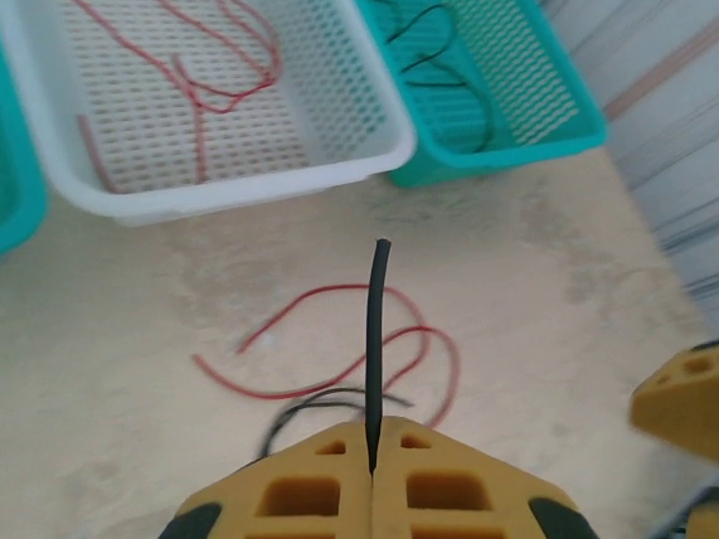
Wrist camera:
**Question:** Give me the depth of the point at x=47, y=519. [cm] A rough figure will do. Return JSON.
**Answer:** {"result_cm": 30}

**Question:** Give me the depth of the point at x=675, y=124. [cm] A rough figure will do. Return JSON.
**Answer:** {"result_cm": 68}

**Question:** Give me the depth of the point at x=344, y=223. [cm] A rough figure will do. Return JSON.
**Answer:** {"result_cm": 47}

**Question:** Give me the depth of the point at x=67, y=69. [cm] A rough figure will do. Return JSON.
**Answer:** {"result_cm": 40}

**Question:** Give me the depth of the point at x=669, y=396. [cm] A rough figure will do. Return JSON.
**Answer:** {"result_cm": 18}

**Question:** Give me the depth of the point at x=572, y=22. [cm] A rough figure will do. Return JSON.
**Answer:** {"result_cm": 77}

